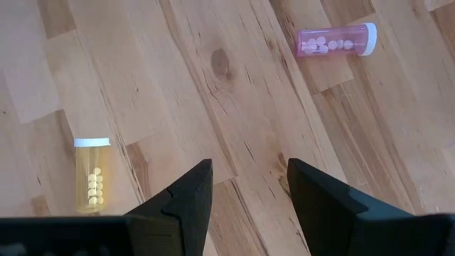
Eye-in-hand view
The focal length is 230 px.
Operator: The pink bottle at x=345, y=40: how long (centimeters)?
Robot: around 6.3 cm
Operator: What's the distance from my viewpoint to the pink bottle at x=345, y=40 (centimeters)?
Robot: around 20.8 cm
Operator: To grasp the pink bottle at x=345, y=40, what opening width is needed (centimeters)?
Robot: around 2.4 cm
